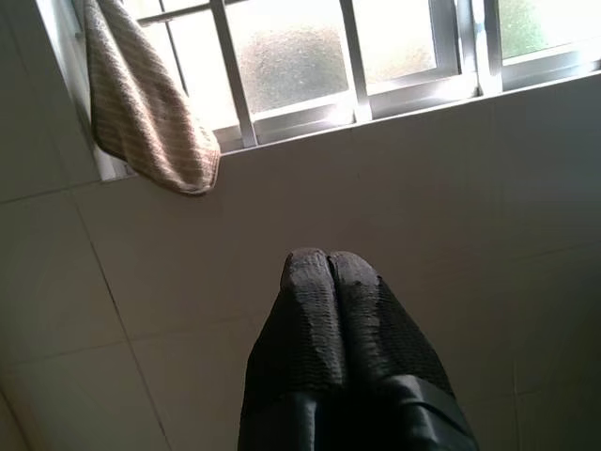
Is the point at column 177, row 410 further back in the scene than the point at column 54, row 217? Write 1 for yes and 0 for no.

1

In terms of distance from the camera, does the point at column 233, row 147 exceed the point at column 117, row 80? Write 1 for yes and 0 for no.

1

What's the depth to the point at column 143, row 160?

The camera is 46.0 cm from the point at column 143, row 160.

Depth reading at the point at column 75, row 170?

I'd estimate 47.6 cm.

